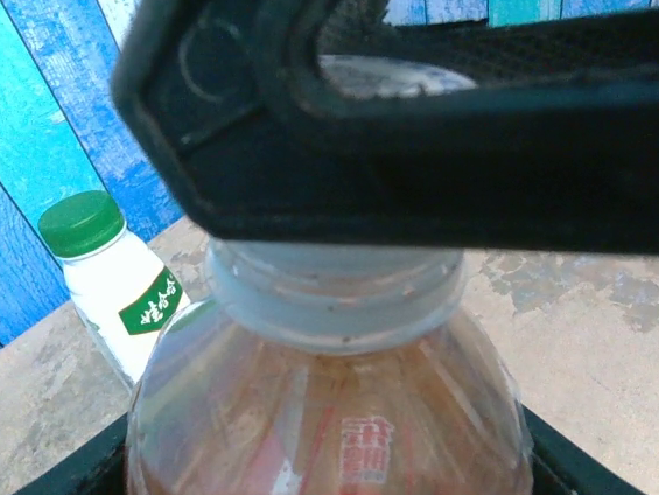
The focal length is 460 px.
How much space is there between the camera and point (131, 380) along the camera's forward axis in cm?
28.4

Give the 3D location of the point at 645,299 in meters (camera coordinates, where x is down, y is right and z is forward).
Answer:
(0.042, 0.259, 0.372)

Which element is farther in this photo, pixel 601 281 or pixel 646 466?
pixel 601 281

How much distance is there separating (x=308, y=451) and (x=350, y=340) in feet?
0.05

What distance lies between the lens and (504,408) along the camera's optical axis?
0.07 meters

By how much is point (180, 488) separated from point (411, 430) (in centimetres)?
3.3

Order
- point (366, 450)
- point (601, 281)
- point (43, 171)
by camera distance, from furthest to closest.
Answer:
point (43, 171) → point (601, 281) → point (366, 450)

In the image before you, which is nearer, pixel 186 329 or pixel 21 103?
pixel 186 329

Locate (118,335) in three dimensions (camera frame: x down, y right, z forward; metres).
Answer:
(0.051, -0.121, 0.258)

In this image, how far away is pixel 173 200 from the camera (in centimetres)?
63.7

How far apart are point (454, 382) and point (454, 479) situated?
1.3 centimetres

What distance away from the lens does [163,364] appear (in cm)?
7.5

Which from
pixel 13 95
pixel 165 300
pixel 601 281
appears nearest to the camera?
pixel 165 300

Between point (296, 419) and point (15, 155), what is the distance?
536 mm

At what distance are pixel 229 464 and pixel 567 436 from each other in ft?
1.00

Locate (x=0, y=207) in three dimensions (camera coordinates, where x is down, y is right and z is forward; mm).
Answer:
(-42, -346, 469)

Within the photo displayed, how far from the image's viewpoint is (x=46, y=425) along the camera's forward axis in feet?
1.26

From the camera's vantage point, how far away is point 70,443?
36.5 centimetres

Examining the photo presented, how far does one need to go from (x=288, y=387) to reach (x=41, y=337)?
1.701ft

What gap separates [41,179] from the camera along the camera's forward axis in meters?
0.50

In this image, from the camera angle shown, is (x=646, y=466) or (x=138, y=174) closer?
(x=646, y=466)

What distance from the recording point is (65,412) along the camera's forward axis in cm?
39.1

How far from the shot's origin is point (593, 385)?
0.32 m
